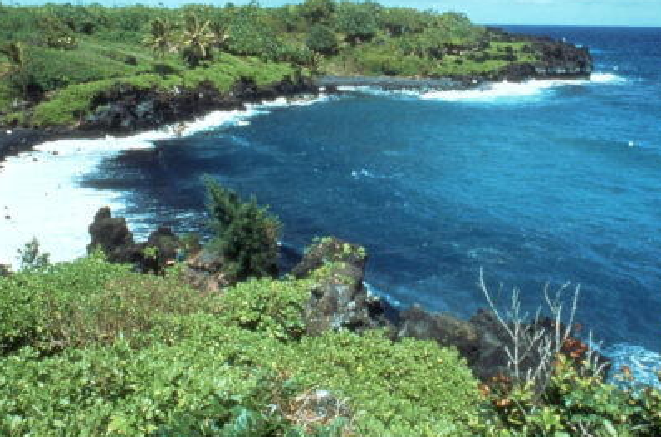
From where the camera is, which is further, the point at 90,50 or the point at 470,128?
the point at 90,50

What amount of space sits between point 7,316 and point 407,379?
7270mm

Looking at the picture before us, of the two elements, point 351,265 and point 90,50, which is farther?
point 90,50

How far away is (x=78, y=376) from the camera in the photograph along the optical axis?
717cm

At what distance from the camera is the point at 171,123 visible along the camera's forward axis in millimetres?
57132

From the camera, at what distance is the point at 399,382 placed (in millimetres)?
10182

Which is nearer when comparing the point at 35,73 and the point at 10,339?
the point at 10,339

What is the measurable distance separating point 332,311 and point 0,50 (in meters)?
59.3

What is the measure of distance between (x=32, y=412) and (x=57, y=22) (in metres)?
81.6

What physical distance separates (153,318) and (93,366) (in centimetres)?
365

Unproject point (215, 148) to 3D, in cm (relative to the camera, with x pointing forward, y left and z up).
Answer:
(4880, 999, 606)

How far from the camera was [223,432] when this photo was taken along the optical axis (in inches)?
159

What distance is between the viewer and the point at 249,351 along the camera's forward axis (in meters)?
9.41

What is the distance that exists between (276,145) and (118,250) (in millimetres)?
27299

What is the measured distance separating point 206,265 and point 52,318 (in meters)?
14.4

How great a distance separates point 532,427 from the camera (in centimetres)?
526

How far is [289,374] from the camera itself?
7.02 m

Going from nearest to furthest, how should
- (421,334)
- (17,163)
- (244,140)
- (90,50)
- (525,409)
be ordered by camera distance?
(525,409), (421,334), (17,163), (244,140), (90,50)

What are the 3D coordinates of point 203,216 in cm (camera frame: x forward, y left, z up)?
(3339, 749, 12)

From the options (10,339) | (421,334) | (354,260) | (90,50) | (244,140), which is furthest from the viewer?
(90,50)

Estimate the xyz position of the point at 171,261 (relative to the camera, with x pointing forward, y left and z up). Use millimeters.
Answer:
(24946, 6970, -1883)

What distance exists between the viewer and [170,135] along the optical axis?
53092 mm

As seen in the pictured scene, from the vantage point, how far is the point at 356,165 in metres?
44.9
